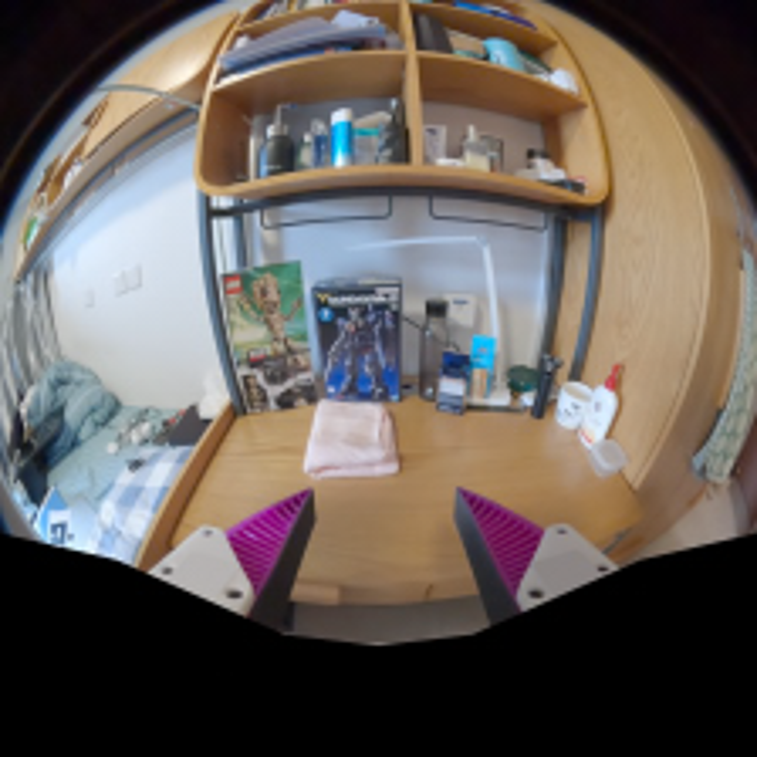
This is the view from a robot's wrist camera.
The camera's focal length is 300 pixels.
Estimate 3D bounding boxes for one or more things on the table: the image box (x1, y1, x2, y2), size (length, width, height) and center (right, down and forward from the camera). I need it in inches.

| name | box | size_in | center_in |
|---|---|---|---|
| pink folded towel | [304, 399, 399, 480] | [7.1, 6.9, 2.2] | [-2.1, 4.9, 24.0] |

